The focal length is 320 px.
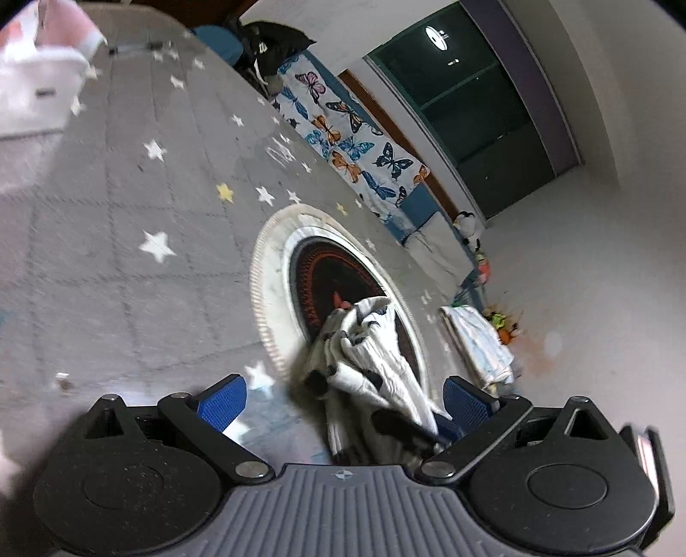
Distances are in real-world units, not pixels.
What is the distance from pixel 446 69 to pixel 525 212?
157.8 centimetres

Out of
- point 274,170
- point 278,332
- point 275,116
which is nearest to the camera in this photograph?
point 278,332

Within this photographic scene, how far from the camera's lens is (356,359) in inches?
8.12

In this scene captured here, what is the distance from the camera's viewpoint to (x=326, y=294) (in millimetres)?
329

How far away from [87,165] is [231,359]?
167 mm

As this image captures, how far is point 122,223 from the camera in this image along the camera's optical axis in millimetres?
159

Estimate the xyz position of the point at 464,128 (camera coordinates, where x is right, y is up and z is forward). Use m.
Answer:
(1.087, 1.568, 2.455)

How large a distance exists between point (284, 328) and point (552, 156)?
3.44 m

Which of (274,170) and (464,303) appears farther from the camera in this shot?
(464,303)

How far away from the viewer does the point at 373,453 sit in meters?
0.20

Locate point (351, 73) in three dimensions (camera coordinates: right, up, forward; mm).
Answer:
(55, 1677, 1918)

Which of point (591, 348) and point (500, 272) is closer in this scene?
point (591, 348)

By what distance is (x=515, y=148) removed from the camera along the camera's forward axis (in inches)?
99.43

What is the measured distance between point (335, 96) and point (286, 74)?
0.31m

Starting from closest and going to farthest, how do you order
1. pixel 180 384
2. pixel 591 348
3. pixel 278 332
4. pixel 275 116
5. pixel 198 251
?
pixel 180 384 < pixel 198 251 < pixel 278 332 < pixel 275 116 < pixel 591 348

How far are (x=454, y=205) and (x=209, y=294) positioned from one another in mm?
2824

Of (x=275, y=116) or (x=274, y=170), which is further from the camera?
(x=275, y=116)

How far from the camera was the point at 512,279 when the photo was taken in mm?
2460

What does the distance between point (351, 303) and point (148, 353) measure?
250mm

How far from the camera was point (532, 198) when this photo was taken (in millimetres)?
2759

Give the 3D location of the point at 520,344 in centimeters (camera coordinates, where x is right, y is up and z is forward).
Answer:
(129.2, -31.5, 208.5)

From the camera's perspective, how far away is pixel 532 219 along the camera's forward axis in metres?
2.62

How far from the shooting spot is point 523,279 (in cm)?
237.1
